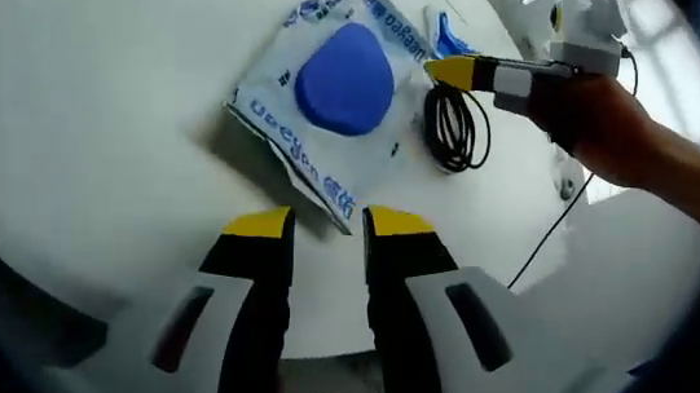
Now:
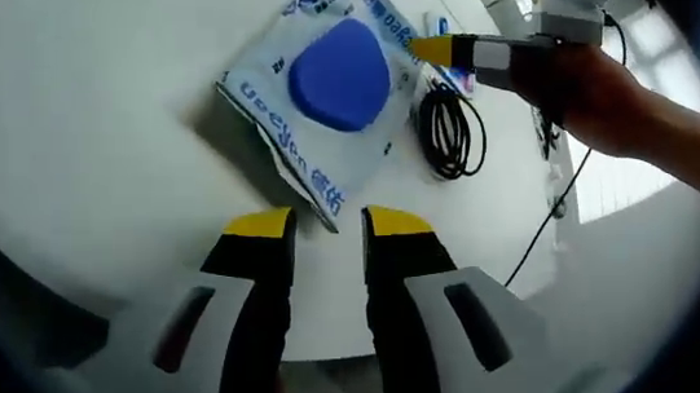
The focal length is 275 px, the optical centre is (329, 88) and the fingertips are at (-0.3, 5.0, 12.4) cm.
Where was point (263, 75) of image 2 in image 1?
[270, 90]
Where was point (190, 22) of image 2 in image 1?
[193, 40]
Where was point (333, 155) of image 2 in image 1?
[342, 161]
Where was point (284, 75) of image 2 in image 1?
[290, 87]
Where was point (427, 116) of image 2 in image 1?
[431, 112]
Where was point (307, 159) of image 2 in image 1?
[318, 168]
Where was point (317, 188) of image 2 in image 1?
[329, 194]
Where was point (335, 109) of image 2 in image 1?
[342, 115]
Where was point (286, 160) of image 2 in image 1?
[299, 172]
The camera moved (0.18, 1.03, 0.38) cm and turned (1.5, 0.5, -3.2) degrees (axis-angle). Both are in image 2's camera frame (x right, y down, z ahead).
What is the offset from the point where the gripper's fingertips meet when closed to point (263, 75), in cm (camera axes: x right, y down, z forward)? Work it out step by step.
Match in image 1: (270, 90)
Lens distortion: small
Without the rotation = (270, 90) rotated by (-1.5, -0.5, 3.2) degrees = (267, 94)
Shift in y = 94 - 75 = 19 px
Pixels from centre = 94 - 88 = 6 px
Depth = (focal length * move down - pixels from centre * move ahead) / shift = (275 * 1.03 - 6 * 0.38) / 19 = (283.25 - 2.28) / 19 = 280.97 / 19 = 14.8 cm
Right of the camera = (x - centre x) * depth / focal length = (263 - 329) * 14.8 / 275 = -3.6 cm
Down from the camera = (y - centre y) * depth / focal length = (75 - 88) * 14.8 / 275 = -0.7 cm
Offset = (right, down, depth) - fingertips = (-3.6, -0.7, 14.8) - (-0.3, 5.0, 12.4) = (-3.3, -5.7, 2.4) cm
Would closing now pinch that exact spot? no
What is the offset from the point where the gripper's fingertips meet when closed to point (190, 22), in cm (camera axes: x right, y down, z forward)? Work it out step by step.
Match in image 1: (193, 40)
Lens distortion: too large to triangulate
Depth ~ 14.3 cm
Right of the camera ~ -8.1 cm
Down from the camera ~ -3.9 cm
Offset = (right, down, depth) - fingertips = (-8.1, -3.9, 14.3) - (-0.3, 5.0, 12.4) = (-7.8, -8.9, 1.9) cm
Would closing now pinch that exact spot? no
